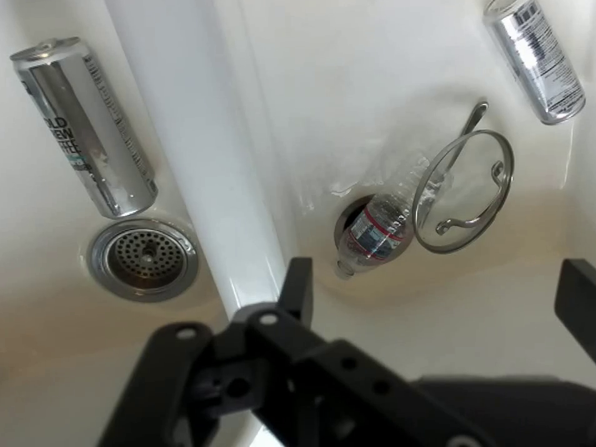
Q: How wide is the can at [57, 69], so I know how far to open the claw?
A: 5.9 centimetres
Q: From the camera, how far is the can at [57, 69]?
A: 36.9 centimetres
